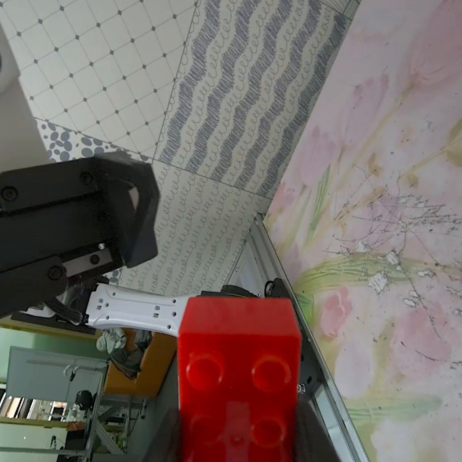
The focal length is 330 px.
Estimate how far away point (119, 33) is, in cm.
54.7
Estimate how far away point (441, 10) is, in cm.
37.8
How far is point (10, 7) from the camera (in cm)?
50.8
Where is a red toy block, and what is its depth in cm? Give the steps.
Location: (241, 336)
Endpoints: (181, 416), (294, 416)
Size in the image = 294 - 181 = 113 px
Physical size ≈ 2.9 cm
Distance from the camera = focal length * physical size / size in the image = 330 * 2.9 / 113 = 8.5 cm
